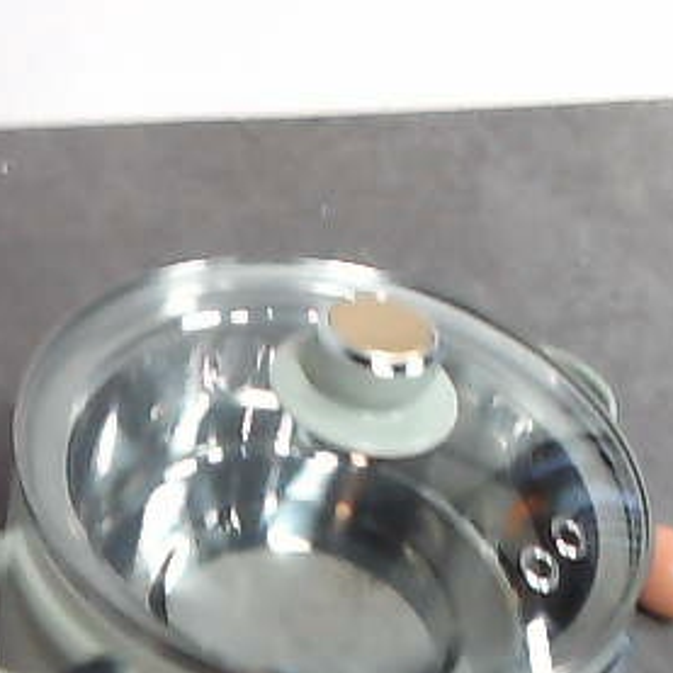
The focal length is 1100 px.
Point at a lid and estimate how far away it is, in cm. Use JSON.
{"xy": [353, 504], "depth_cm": 53.2}
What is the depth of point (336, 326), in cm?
37.4
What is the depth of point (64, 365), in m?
0.409
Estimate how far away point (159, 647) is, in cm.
33.2
